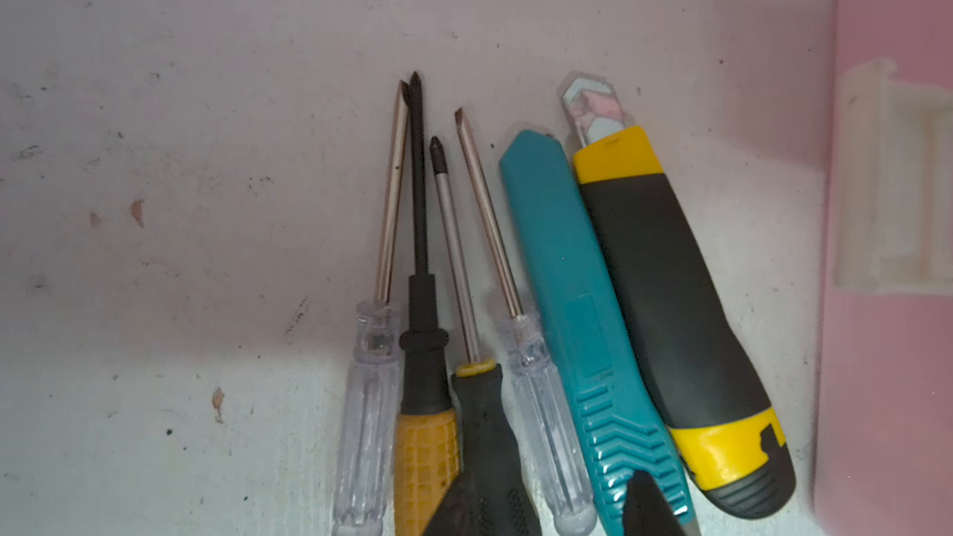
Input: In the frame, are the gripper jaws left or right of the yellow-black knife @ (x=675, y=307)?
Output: left
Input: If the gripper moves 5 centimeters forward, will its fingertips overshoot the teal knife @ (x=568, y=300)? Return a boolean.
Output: false
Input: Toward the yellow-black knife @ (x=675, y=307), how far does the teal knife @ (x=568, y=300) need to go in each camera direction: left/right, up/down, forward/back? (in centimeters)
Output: right 3.8, down 0.3, forward 0.3
